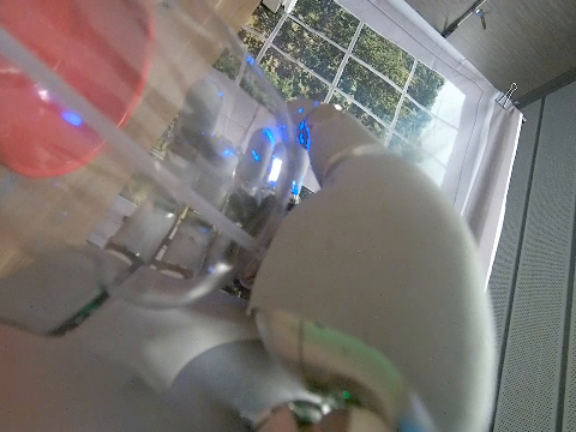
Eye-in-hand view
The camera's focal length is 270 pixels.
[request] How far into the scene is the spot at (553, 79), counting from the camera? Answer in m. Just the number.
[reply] 1.786
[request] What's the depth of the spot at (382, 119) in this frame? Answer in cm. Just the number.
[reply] 77.7
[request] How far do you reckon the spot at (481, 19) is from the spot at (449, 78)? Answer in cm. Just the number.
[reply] 114.6
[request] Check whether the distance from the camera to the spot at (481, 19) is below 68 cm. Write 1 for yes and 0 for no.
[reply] 0
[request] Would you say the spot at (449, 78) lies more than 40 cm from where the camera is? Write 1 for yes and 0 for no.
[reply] 1
